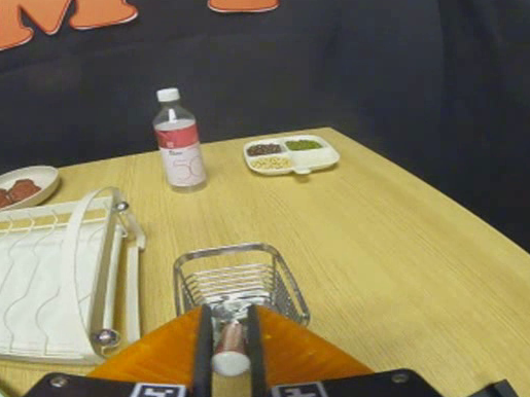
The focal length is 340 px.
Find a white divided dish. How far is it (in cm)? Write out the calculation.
Position in the image: (290, 155)
Endpoints: (244, 155), (340, 155)
Apparent size = 340 - 244 = 96 px
True size ~ 17.3 cm
Depth = focal length * true size / apparent size = 340 * 17.3 / 96 = 61.3 cm
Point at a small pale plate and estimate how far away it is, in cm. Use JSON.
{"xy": [13, 188], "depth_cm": 58.4}
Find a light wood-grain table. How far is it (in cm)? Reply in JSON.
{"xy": [395, 263], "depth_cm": 32.1}
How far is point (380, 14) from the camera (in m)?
0.609
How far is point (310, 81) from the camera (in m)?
0.699
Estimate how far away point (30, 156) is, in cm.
72.2
